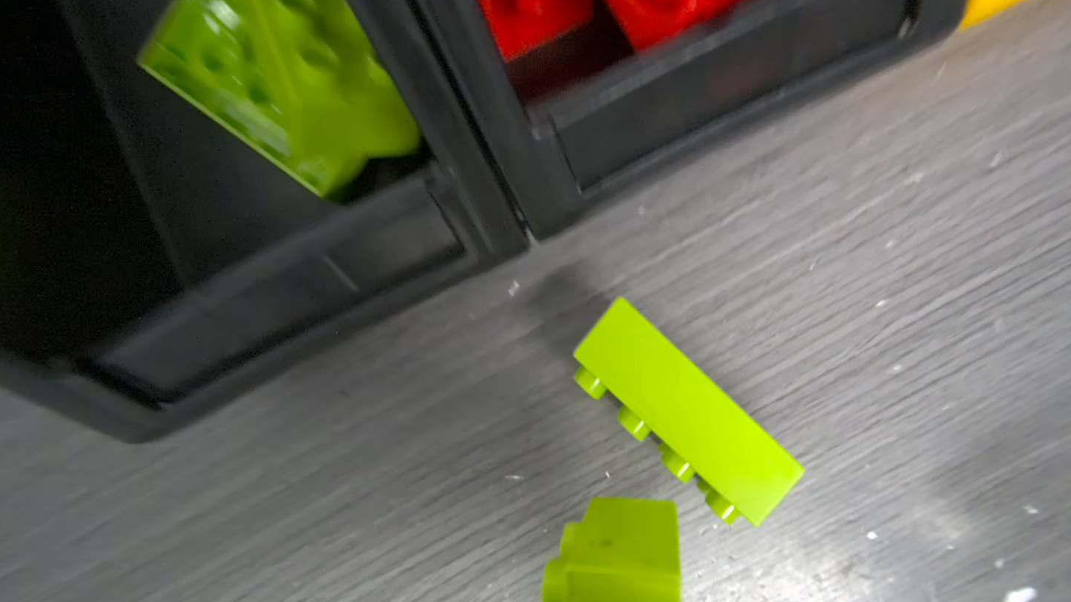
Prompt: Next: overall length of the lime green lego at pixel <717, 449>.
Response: around 6.4 cm

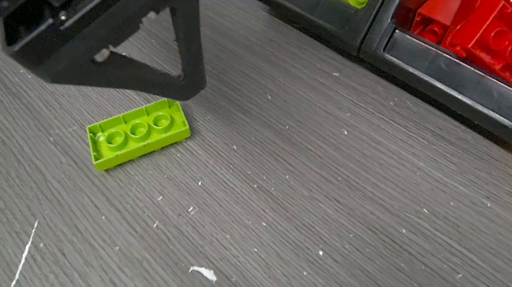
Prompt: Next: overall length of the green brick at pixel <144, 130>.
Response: around 6.5 cm

